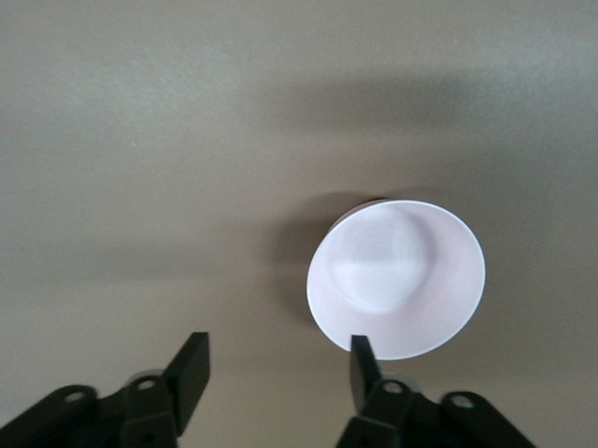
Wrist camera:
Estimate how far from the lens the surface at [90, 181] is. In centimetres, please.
Roughly 25.9 centimetres.
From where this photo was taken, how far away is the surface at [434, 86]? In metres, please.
Roughly 0.243 metres.
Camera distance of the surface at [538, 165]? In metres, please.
Roughly 0.261 metres.
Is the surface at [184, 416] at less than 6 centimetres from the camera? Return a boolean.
False
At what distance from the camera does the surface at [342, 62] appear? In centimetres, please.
Roughly 23.7 centimetres.
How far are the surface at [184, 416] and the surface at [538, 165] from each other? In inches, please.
Roughly 10.9 inches.
